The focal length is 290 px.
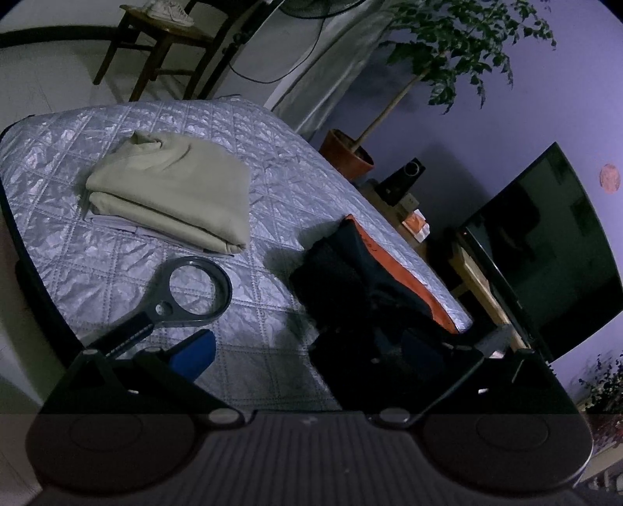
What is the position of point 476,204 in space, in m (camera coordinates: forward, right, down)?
(1.289, 0.845, -0.322)

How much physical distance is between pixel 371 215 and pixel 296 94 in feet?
2.533

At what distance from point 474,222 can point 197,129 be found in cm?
112.5

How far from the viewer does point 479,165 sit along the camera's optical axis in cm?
121.3

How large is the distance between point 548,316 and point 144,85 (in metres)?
2.067

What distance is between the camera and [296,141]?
2.107ft

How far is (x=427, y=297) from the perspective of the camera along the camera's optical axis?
22.28 inches

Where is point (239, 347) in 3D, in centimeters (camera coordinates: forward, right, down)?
(24.3, -6.0, 6.8)

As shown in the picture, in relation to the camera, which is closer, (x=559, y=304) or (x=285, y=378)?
(x=285, y=378)

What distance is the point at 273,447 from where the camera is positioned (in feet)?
0.164

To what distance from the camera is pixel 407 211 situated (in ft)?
4.406

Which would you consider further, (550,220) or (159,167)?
(550,220)

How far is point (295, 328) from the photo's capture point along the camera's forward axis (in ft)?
0.984

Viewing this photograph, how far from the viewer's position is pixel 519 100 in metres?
0.988

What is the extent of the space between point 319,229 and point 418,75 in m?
0.913

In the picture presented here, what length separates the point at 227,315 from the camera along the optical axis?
25.5cm

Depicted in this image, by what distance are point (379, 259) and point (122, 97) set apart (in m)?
1.286

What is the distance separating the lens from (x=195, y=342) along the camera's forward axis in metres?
0.116

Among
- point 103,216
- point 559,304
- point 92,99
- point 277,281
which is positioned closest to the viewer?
point 103,216

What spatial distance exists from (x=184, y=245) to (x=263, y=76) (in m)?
1.080

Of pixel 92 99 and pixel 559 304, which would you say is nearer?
pixel 92 99

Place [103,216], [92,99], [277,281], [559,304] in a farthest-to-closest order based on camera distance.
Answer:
[559,304], [92,99], [277,281], [103,216]

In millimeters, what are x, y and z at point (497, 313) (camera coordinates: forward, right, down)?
(1066, 809, 192)
